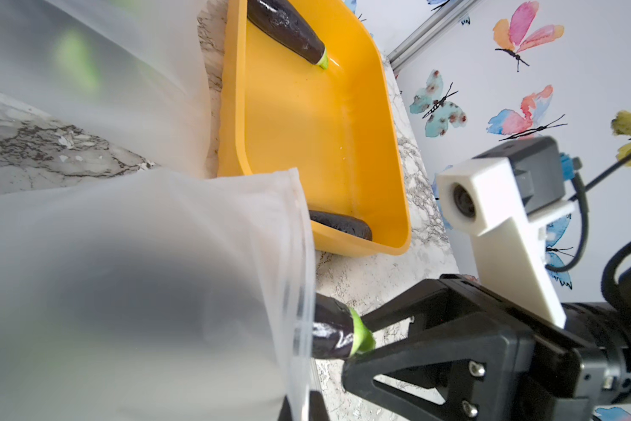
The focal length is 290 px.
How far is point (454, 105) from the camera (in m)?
0.67
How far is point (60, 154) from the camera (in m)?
0.20
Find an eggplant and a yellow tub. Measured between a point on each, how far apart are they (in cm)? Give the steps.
Eggplant: at (274, 15), depth ≈ 35.8 cm
Yellow tub: at (308, 118), depth ≈ 40.1 cm
Offset in the image plane ≈ 11.3 cm
Depth offset = 40.1 − 35.8 = 4.3 cm
Total distance = √(offset in the image plane² + depth offset²) = √(11.3² + 4.3²) = 12.1 cm
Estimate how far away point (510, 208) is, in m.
0.12
